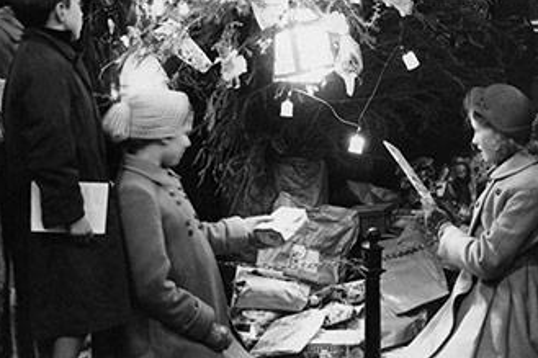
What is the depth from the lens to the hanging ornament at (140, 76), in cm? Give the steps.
Edges: (118, 77), (169, 77)
True size across the line of sight ≈ 22.7 cm
Size in pixels = 169 - 118 = 51 px
Focal length ≈ 1220 px
Distance from the camera = focal length * true size / size in pixels = 1220 * 22.7 / 51 = 543.0 cm
